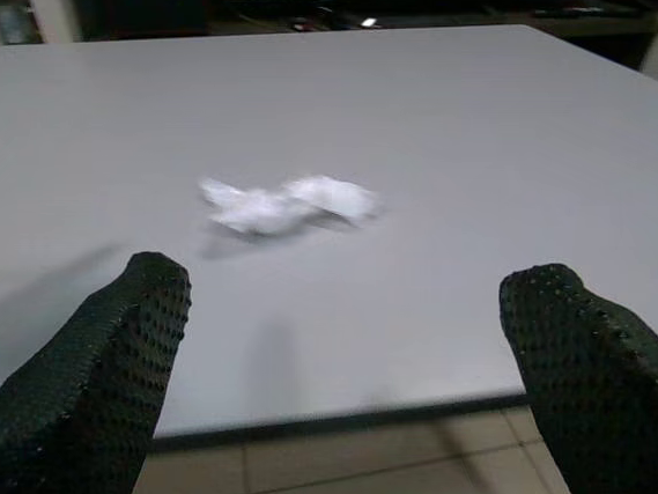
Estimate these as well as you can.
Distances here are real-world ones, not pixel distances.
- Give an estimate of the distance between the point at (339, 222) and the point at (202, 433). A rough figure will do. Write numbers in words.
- six inches
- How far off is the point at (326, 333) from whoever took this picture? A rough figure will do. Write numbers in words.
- eight inches
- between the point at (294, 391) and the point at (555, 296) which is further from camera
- the point at (294, 391)
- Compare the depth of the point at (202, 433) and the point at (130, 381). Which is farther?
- the point at (202, 433)
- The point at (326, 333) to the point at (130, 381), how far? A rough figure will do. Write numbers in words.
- six inches
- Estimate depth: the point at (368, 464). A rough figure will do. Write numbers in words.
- thirty-five inches
